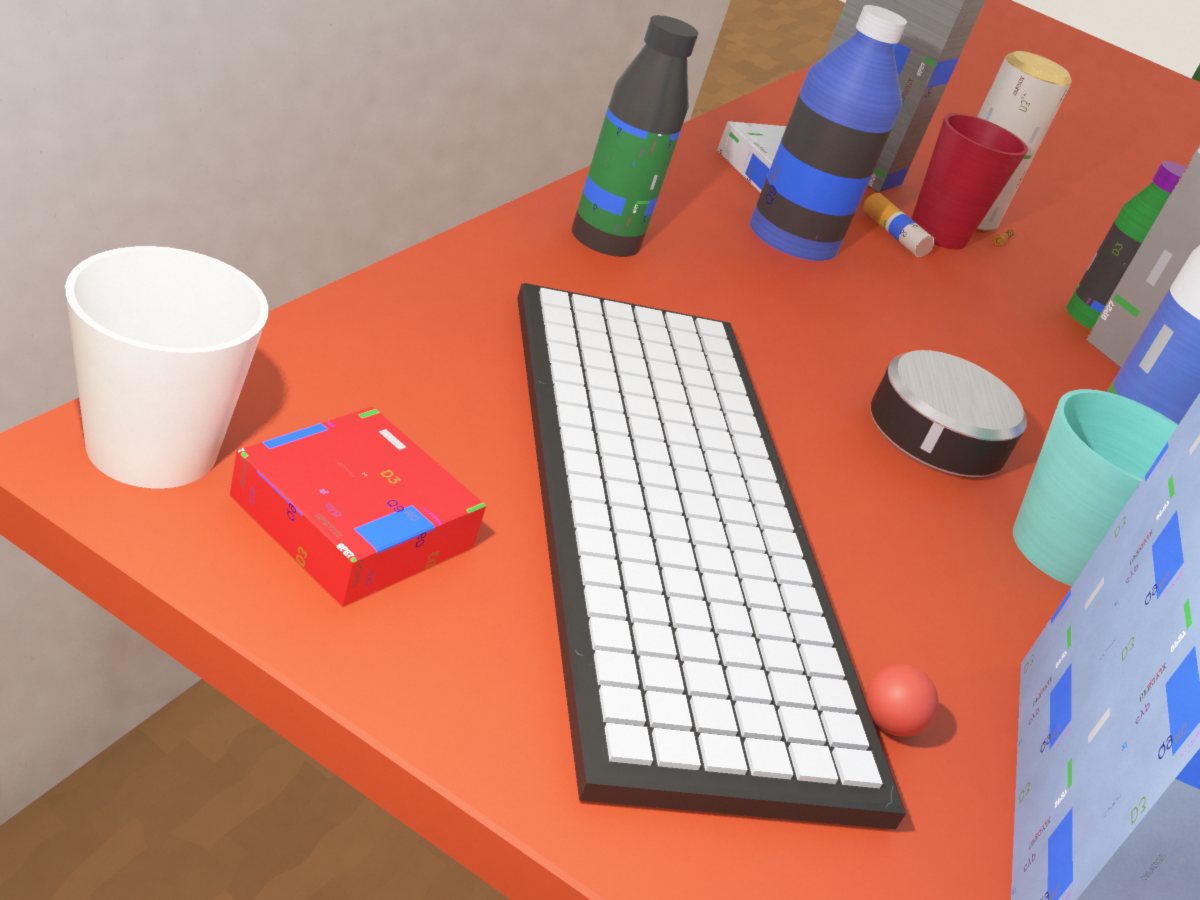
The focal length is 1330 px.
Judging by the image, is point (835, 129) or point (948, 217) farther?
point (948, 217)

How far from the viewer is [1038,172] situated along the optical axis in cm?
123.6

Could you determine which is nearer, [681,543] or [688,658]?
[688,658]

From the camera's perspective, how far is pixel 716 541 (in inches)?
24.15

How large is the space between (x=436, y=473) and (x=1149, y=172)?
40.30 inches

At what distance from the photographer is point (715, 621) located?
22.41 inches

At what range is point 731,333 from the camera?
78.5 centimetres

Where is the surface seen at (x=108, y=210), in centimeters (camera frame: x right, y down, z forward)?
(-39.4, -19.2, 106.5)

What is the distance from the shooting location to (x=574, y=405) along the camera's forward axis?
26.51 inches

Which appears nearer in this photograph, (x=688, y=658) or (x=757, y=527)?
(x=688, y=658)

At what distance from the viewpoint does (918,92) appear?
3.377ft

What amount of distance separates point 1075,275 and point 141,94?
746 mm

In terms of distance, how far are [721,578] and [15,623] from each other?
0.889 metres

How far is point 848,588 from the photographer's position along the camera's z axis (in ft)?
2.107

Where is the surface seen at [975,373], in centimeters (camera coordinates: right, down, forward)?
(22.2, -4.5, 78.6)

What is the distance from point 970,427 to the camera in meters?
0.733

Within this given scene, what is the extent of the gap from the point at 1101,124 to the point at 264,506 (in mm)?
1170
